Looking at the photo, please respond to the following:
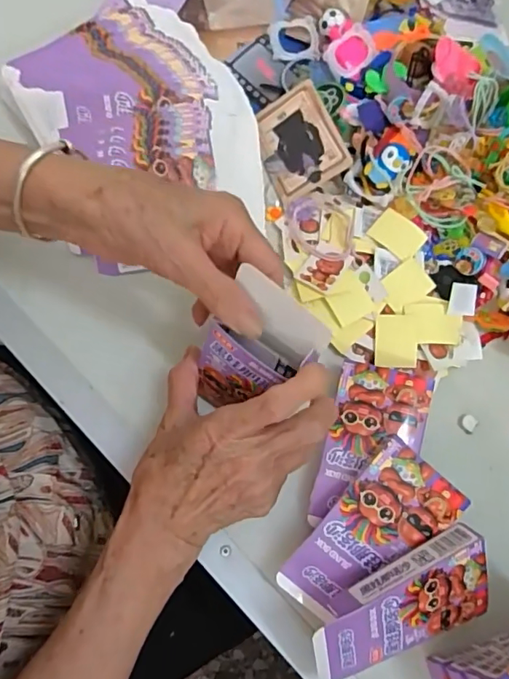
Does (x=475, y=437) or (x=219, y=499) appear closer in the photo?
(x=219, y=499)

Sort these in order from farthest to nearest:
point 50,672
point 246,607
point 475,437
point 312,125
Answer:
point 312,125 > point 475,437 > point 246,607 > point 50,672

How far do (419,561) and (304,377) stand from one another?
135 millimetres

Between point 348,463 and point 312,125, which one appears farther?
point 312,125

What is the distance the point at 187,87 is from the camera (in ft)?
1.336

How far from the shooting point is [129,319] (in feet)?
1.279

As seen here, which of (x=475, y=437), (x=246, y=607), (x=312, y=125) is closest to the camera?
(x=246, y=607)

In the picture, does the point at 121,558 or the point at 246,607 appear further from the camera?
the point at 246,607

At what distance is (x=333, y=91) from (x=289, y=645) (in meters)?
0.424

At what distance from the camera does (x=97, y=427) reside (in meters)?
0.359

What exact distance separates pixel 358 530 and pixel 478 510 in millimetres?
112

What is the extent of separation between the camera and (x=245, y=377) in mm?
311

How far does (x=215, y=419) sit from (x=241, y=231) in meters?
0.106

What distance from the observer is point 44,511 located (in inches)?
13.84

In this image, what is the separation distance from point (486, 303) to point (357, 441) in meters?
0.167

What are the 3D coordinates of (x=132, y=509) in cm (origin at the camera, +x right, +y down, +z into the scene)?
(-7.2, 10.0, 29.5)

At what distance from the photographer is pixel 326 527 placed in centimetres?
31.5

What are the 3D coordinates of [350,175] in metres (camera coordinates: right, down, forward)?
(0.077, -0.129, 0.419)

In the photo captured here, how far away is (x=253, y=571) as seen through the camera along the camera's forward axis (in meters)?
0.335

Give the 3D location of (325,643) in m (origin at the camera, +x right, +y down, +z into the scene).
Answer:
(0.040, 0.170, 0.273)

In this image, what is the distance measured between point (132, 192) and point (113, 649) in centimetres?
25.2

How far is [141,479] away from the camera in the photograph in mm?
298

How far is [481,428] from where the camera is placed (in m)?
0.384
